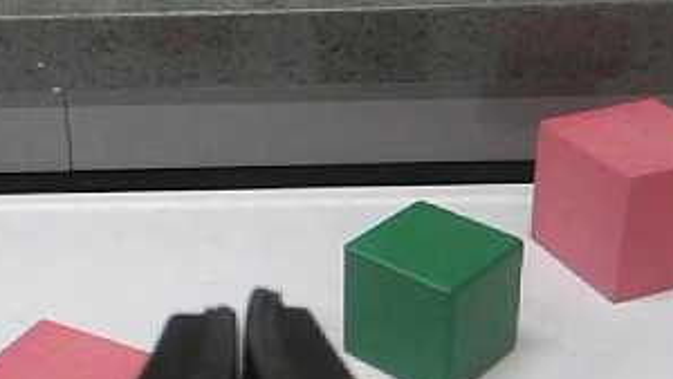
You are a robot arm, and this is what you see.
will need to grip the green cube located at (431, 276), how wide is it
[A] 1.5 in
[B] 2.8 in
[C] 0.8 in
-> B
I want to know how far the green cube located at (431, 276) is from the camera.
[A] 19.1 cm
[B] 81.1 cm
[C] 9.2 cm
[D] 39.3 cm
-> D
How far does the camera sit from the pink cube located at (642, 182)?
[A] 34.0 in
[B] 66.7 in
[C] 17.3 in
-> C
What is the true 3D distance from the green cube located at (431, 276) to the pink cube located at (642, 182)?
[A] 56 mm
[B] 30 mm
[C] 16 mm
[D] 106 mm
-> D
